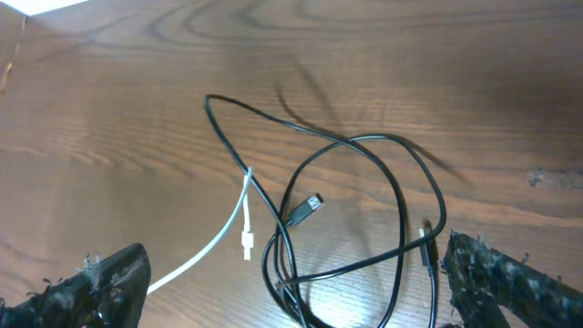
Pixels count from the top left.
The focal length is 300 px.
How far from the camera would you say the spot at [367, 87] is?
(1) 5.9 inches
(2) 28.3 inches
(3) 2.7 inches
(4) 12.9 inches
(4)
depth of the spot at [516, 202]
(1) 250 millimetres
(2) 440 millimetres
(1)
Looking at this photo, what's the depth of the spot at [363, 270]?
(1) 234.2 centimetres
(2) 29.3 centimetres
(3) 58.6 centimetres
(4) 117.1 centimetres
(2)
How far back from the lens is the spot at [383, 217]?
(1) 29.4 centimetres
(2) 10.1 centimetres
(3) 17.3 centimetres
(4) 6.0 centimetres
(1)
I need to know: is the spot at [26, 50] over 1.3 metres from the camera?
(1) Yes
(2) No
(2)
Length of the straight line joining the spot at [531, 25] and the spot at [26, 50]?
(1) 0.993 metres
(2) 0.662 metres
(1)
